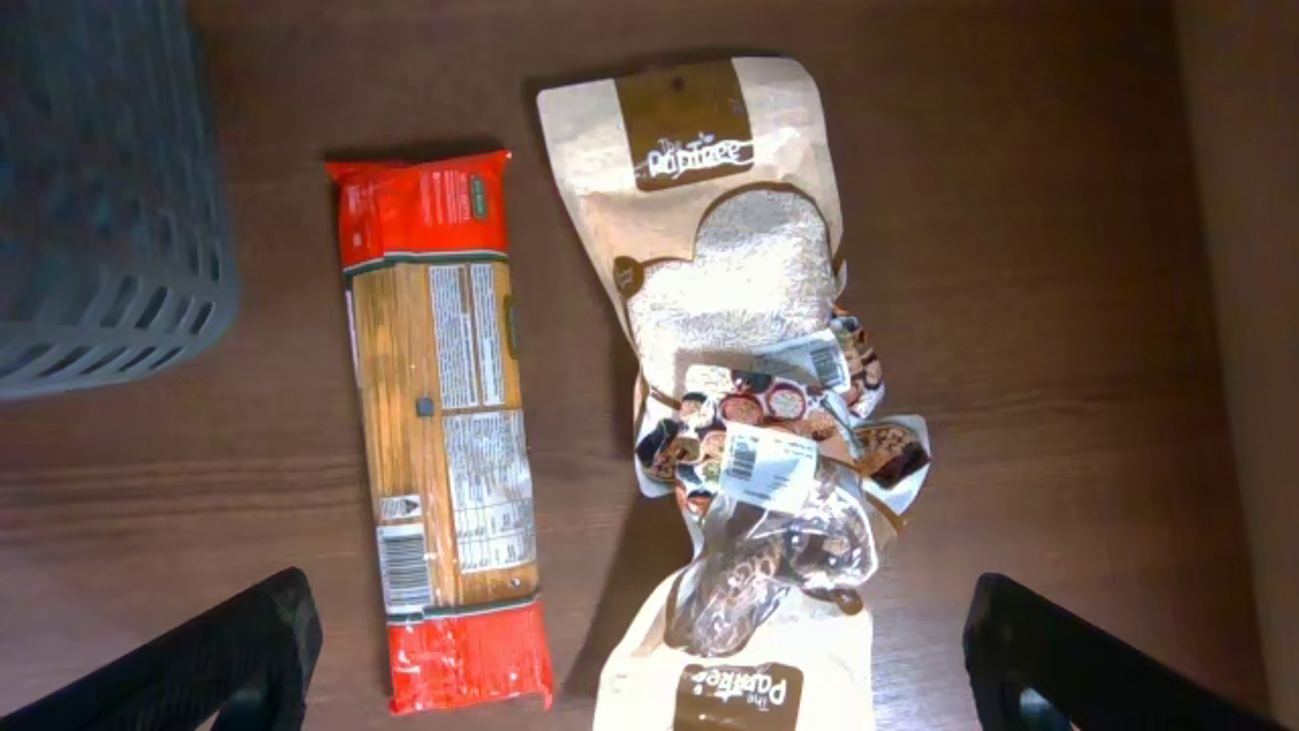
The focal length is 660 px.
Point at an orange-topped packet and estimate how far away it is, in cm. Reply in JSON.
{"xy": [421, 212], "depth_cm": 34.0}
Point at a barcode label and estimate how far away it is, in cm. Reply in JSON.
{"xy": [402, 547], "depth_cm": 33.0}
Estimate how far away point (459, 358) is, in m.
0.339
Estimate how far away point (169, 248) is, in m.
0.270
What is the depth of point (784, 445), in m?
0.340
